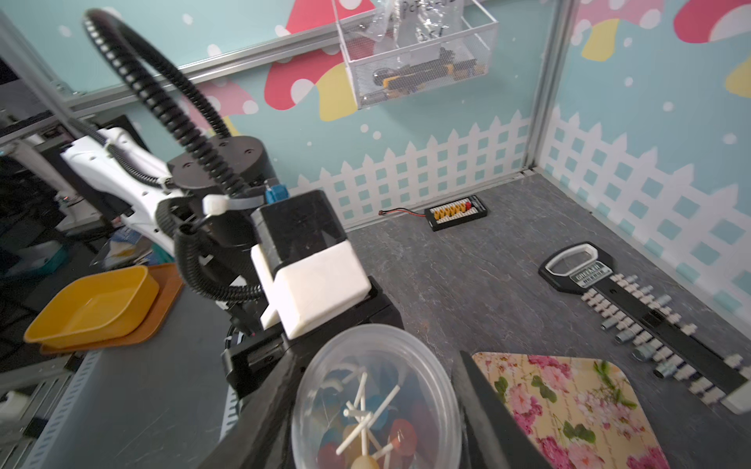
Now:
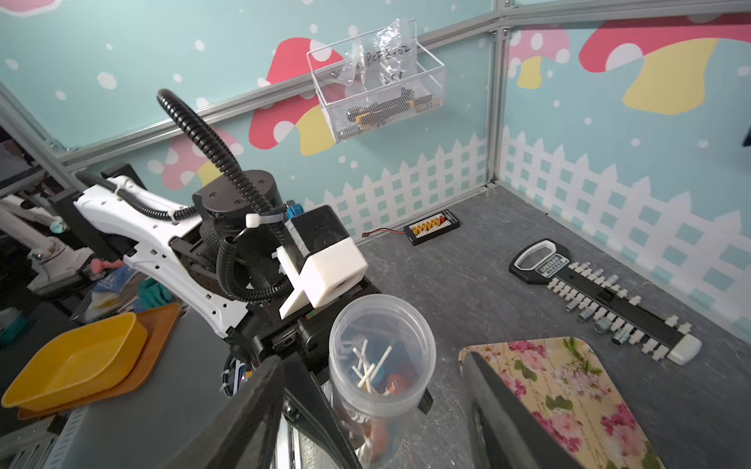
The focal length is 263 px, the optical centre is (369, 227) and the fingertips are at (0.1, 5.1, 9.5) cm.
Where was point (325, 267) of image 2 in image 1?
[302, 288]
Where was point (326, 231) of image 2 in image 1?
[311, 230]
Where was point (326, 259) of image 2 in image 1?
[305, 276]
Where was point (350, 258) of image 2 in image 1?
[342, 276]
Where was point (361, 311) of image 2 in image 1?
[354, 346]
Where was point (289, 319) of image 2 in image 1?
[271, 331]
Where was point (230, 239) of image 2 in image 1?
[186, 229]
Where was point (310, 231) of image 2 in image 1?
[288, 228]
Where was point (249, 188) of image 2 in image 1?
[218, 164]
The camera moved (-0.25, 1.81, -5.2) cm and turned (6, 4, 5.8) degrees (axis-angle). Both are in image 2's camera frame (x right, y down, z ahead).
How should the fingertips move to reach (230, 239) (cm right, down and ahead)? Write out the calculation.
In image 1: (186, 229)
Lens distortion: small
Corrected for the turn = (186, 229) rotated by (-6, -4, -5.8) degrees = (158, 278)
Shift in x = 158 - 230 = -72 px
Pixels from centre = 158 - 369 = -211 px
Depth = (focal length * move right - pixels from centre * move ahead) / shift = (263 * (-0.25) - (-211) * (-5.2)) / (-72) = (-65.75 - 1097.2) / (-72) = -1162.95 / (-72) = 16.2 cm
Right of the camera = (x - centre x) * depth / focal length = (230 - 369) * 16.2 / 263 = -8.6 cm
Down from the camera = (y - centre y) * depth / focal length = (239 - 227) * 16.2 / 263 = 0.7 cm
From the fingertips = (right, down, depth) - fingertips = (-8.6, 0.7, 16.2) - (0.1, 5.1, 9.5) = (-8.7, -4.4, 6.7) cm
Would closing now pinch that exact spot? no
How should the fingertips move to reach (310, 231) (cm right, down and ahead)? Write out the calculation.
In image 1: (288, 228)
Lens distortion: small
Corrected for the turn = (288, 228) rotated by (-6, -4, -5.8) degrees = (269, 265)
Shift in x = 269 - 310 = -41 px
Pixels from centre = 269 - 369 = -100 px
Depth = (focal length * move right - pixels from centre * move ahead) / shift = (263 * (-0.25) - (-100) * (-5.2)) / (-41) = (-65.75 - 520) / (-41) = -585.75 / (-41) = 14.3 cm
Right of the camera = (x - centre x) * depth / focal length = (310 - 369) * 14.3 / 263 = -3.2 cm
Down from the camera = (y - centre y) * depth / focal length = (231 - 227) * 14.3 / 263 = 0.2 cm
From the fingertips = (right, down, depth) - fingertips = (-3.2, 0.2, 14.3) - (0.1, 5.1, 9.5) = (-3.3, -4.9, 4.8) cm
Would closing now pinch that exact spot? no
